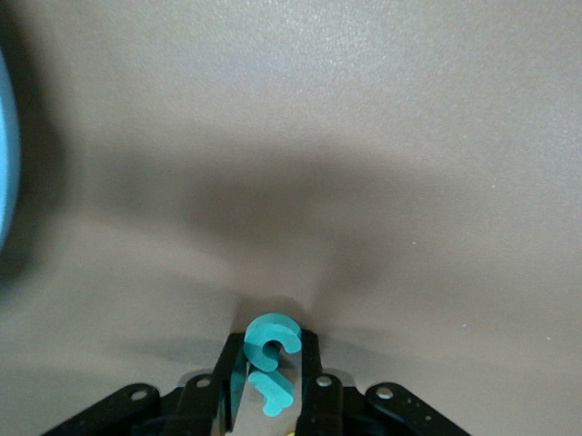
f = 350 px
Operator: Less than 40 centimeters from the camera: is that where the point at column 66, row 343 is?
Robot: yes
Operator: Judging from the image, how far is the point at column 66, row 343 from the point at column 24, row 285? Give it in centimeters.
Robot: 3.2 centimeters
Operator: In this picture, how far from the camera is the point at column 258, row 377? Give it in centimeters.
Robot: 15.5 centimeters
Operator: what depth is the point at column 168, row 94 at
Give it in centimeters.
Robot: 12.5 centimeters
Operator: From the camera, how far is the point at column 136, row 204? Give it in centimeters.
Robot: 13.7 centimeters
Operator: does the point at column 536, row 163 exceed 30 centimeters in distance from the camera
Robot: no
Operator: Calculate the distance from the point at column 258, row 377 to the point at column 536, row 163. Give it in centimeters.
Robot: 14.4 centimeters
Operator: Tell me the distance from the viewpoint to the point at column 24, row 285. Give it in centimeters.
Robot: 14.6 centimeters
